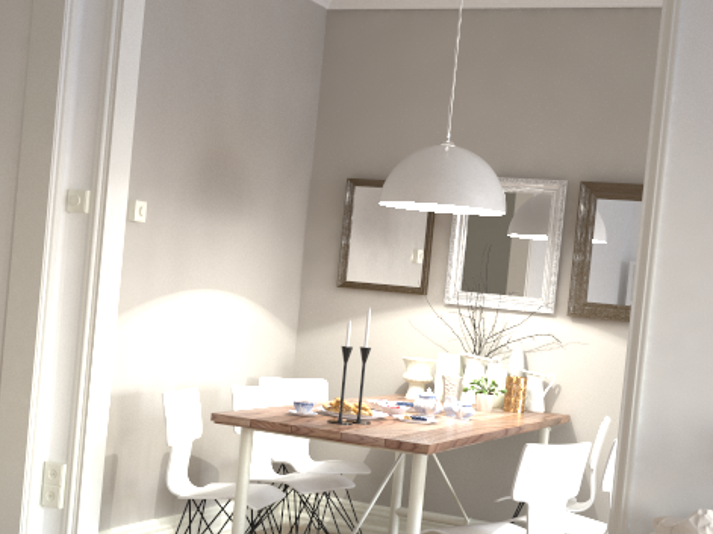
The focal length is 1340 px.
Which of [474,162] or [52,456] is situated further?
[474,162]

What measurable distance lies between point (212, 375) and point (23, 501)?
145 centimetres

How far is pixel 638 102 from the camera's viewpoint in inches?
251

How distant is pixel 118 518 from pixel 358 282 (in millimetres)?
1937

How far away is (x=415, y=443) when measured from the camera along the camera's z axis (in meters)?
4.60

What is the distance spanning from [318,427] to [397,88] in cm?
254

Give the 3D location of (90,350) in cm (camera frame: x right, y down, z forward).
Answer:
(-100, 31, 497)

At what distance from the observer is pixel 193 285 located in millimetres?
5935

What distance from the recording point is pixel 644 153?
250 inches

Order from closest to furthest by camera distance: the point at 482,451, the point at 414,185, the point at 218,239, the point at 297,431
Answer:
the point at 297,431
the point at 414,185
the point at 218,239
the point at 482,451

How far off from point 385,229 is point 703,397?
2.91 meters

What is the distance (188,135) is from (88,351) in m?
1.25

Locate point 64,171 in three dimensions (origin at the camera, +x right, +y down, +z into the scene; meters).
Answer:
(-1.09, -0.36, 4.97)

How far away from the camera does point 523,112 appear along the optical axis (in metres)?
6.58

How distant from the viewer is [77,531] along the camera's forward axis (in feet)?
16.3

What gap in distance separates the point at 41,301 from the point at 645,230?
7.13 feet

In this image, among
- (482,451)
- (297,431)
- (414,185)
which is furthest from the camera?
(482,451)

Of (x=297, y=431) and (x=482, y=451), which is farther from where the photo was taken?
(x=482, y=451)

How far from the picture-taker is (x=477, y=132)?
667cm

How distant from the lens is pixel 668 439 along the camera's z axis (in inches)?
163

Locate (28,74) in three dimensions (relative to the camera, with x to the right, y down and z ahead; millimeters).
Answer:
(-1223, -716, 4957)

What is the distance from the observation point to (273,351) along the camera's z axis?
22.1 ft
